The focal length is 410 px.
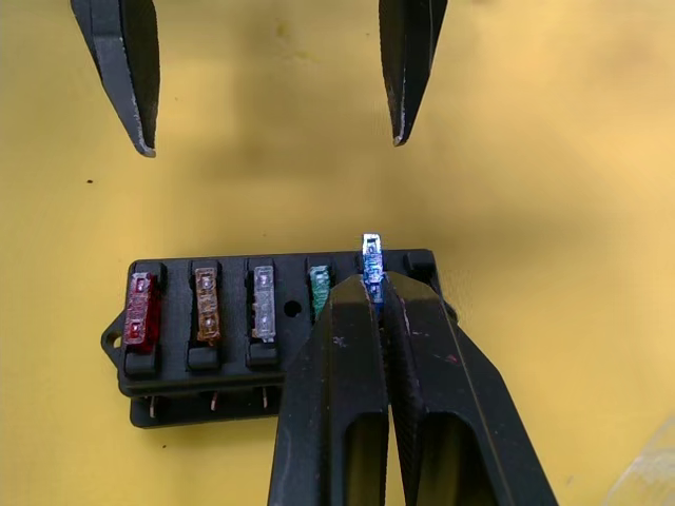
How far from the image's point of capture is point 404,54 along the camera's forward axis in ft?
0.371

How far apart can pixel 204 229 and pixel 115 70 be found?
53 millimetres

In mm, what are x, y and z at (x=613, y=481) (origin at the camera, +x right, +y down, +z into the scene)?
(81, 67, 122)

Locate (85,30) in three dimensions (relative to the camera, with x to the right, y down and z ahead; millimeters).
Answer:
(-59, -52, 97)

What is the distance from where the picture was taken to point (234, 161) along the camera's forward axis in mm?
150

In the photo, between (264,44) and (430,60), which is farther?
(264,44)

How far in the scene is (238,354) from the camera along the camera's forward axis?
106mm

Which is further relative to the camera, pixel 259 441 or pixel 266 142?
pixel 266 142

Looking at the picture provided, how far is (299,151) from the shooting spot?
0.156 m

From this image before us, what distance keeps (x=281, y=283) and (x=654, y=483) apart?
0.125m

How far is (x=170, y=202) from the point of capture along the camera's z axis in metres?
0.139

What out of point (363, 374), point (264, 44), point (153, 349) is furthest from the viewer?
point (264, 44)

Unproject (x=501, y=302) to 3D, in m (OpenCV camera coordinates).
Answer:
(0.056, 0.017, 0.141)

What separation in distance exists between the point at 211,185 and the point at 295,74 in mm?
64

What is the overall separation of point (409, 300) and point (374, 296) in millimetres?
21

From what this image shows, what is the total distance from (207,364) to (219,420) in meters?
0.020

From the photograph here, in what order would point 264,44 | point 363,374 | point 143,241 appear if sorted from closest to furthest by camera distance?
point 363,374
point 143,241
point 264,44

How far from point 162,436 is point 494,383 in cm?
8.9

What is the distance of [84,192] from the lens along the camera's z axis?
0.444 feet

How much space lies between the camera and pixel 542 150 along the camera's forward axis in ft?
0.576

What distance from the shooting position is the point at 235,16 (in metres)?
0.182

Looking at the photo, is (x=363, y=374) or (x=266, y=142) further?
(x=266, y=142)

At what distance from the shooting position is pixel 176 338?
0.349 ft
